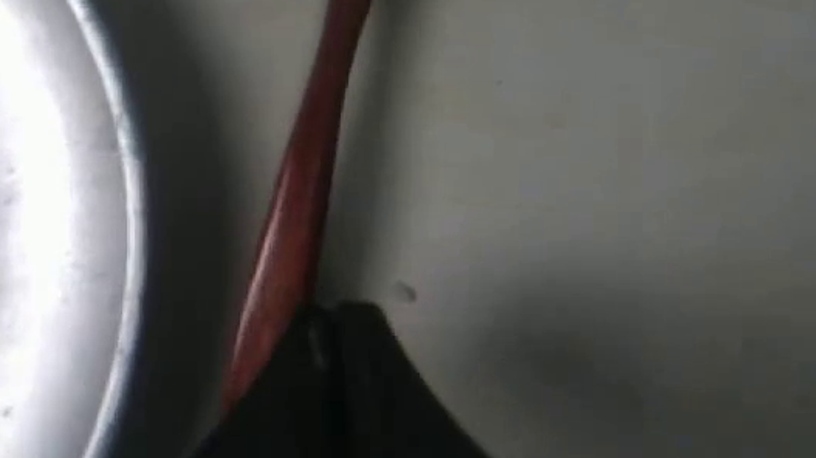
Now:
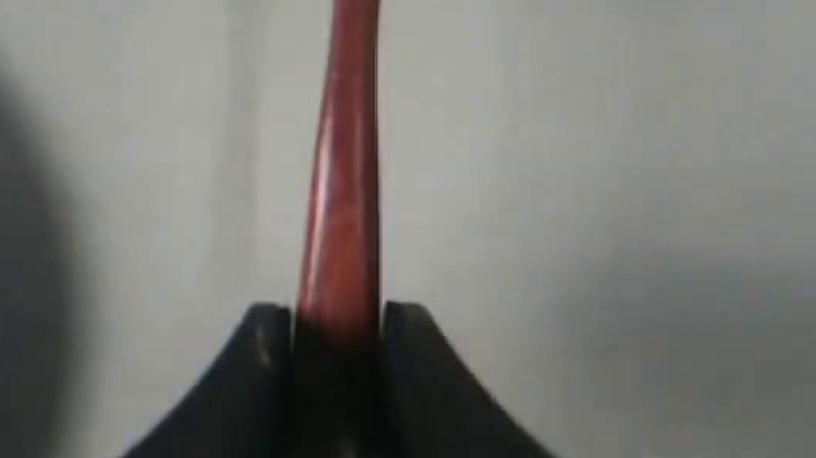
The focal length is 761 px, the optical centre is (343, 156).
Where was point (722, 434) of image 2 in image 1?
out of view
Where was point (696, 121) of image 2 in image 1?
out of view
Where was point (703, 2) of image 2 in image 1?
out of view
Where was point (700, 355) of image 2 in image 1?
out of view
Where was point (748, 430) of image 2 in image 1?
out of view
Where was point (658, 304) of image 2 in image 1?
out of view
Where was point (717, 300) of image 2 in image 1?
out of view
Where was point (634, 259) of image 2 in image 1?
out of view
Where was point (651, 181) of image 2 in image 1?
out of view
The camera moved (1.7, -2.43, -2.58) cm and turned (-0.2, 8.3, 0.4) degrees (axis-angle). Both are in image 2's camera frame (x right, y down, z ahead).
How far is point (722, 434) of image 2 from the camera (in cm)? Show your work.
Same point in image 1: out of view, so can't triangulate
Estimated depth ≈ 21.6 cm
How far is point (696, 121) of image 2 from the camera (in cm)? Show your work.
Same point in image 1: out of view, so can't triangulate
Estimated depth ≈ 21.8 cm
